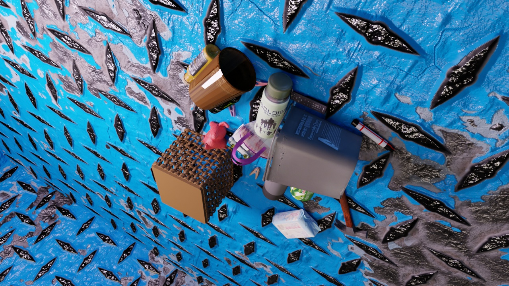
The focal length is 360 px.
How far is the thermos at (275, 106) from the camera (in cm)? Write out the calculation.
Edges: (282, 72), (264, 138)
Real size parallel to the image plane: about 19.6 cm
Size in pixels = sqrt((282 - 264)^2 + (138 - 72)^2) = 68 px
Distance = focal length * real size / size in pixels = 360 * 19.6 / 68 = 103.8 cm
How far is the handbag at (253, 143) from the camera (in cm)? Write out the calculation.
Edges: (249, 122), (249, 163)
Real size parallel to the image plane: about 13.0 cm
Size in pixels = 163 - 122 = 41 px
Distance = focal length * real size / size in pixels = 360 * 13.0 / 41 = 114.1 cm
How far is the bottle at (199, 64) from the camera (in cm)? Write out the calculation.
Edges: (216, 45), (183, 80)
Real size parallel to the image plane: about 14.7 cm
Size in pixels = sqrt((216 - 183)^2 + (80 - 45)^2) = 48 px
Distance = focal length * real size / size in pixels = 360 * 14.7 / 48 = 110.2 cm
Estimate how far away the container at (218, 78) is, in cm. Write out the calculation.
Edges: (247, 57), (198, 107)
Real size parallel to the image plane: about 19.9 cm
Size in pixels = sqrt((247 - 198)^2 + (107 - 57)^2) = 70 px
Distance = focal length * real size / size in pixels = 360 * 19.9 / 70 = 102.3 cm
